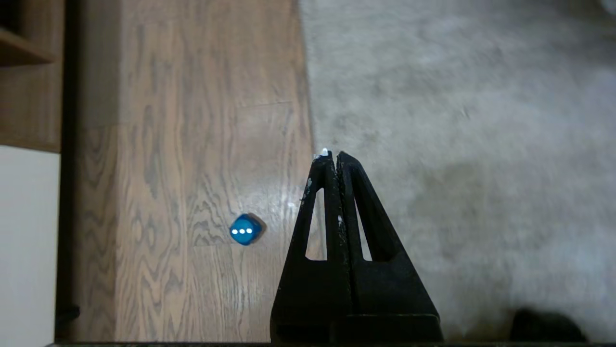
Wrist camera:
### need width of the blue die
5.3 centimetres.

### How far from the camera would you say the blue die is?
61.4 centimetres.

